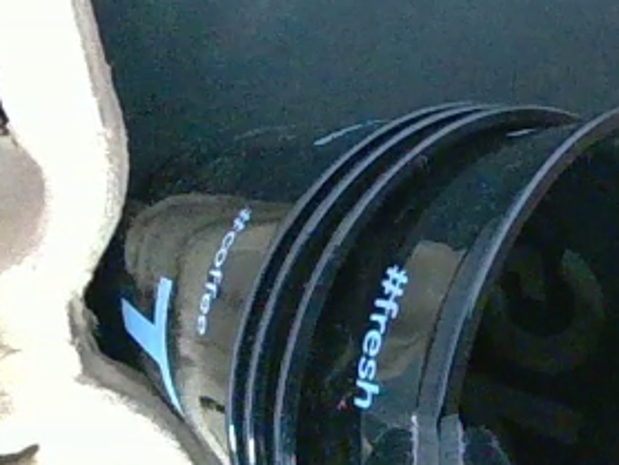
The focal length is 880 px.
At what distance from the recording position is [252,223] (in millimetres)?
150

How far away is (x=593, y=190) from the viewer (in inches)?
5.74

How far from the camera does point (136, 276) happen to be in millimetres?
186

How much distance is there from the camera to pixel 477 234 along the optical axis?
10.7 cm

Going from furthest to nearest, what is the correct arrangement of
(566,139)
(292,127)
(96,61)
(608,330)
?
(292,127)
(96,61)
(608,330)
(566,139)

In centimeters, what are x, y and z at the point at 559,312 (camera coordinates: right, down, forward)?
(4.5, 1.5, 15.5)

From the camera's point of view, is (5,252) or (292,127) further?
(292,127)

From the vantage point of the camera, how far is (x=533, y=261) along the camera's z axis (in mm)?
153

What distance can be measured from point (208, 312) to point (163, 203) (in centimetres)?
5.2

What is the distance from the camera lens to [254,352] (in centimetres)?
13.0

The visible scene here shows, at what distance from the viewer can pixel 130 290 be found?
0.612ft

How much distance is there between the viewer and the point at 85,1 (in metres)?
0.182

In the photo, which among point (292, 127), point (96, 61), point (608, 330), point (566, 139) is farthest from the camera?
point (292, 127)

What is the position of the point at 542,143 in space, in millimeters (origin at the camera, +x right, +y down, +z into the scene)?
(32, -12, 117)

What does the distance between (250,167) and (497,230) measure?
3.24 inches

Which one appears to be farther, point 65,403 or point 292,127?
point 292,127

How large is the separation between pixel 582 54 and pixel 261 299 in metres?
0.153

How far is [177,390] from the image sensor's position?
0.172 meters

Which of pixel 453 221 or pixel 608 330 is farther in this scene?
pixel 608 330

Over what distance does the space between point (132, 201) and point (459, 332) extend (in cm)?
13.6

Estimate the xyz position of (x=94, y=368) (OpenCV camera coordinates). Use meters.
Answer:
(-0.043, 0.027, 0.186)

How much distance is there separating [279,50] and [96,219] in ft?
0.264

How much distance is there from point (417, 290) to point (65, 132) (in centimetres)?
9.6
